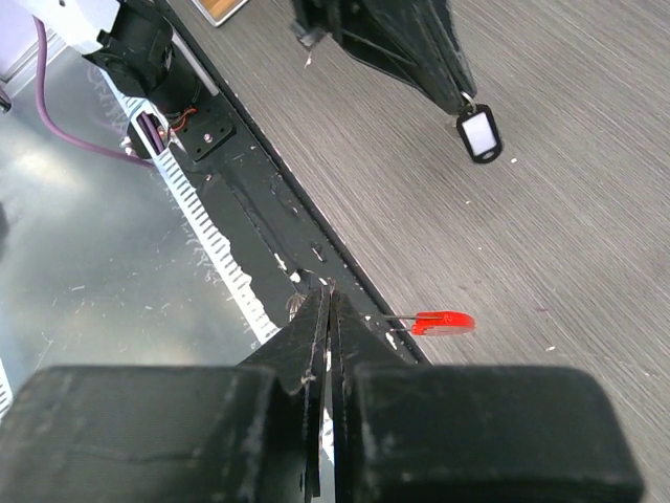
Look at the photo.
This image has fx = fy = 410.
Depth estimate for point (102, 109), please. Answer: 60 centimeters
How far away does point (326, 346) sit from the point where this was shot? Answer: 10 centimeters
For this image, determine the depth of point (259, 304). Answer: 46 centimeters
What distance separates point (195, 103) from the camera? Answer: 54 centimeters
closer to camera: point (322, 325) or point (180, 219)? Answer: point (322, 325)
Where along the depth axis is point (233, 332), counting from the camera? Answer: 46 centimeters
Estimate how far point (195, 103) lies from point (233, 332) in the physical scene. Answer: 30 centimeters
